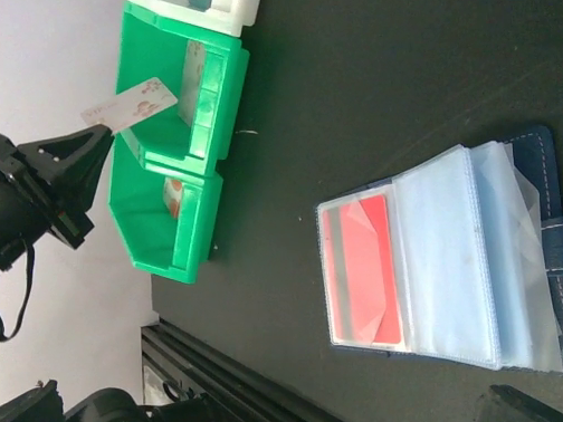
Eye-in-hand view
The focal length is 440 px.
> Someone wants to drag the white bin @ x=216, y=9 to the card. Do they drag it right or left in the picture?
Left
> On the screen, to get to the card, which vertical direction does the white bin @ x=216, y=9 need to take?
Down
